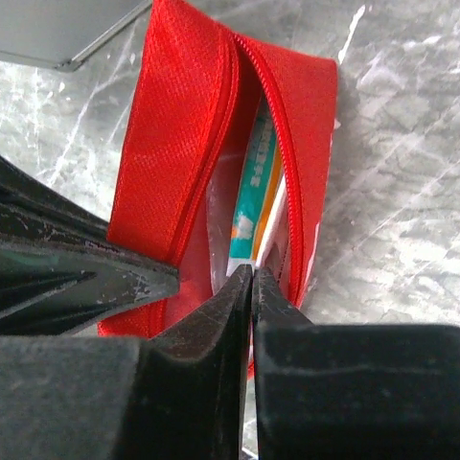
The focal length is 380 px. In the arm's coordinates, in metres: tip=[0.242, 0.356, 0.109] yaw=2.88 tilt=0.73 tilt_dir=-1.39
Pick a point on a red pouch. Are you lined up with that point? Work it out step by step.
Red pouch: at (205, 74)
Going straight down, the gripper lands at: (270, 262)
Offset right in the picture ~ -0.007 m
Offset up in the picture ~ 0.069 m
Picture right, in the arm's axes = (cos(yaw), sin(yaw)) = (cos(2.88), sin(2.88)) = (-0.966, 0.259)
Picture up, in the arm's axes = (-sin(yaw), cos(yaw)) = (-0.259, -0.966)
Move = offset right * picture right + offset up * picture up = -0.007 * (-0.966, 0.259) + 0.069 * (-0.259, -0.966) = (-0.011, -0.068) m
Goal = tip + move = (0.242, 0.356) + (-0.011, -0.068) = (0.231, 0.288) m
Length of the move = sqrt((-0.011)**2 + (-0.068)**2) = 0.069 m
Lined up (within 0.02 m)? 0.069 >= 0.02, so no
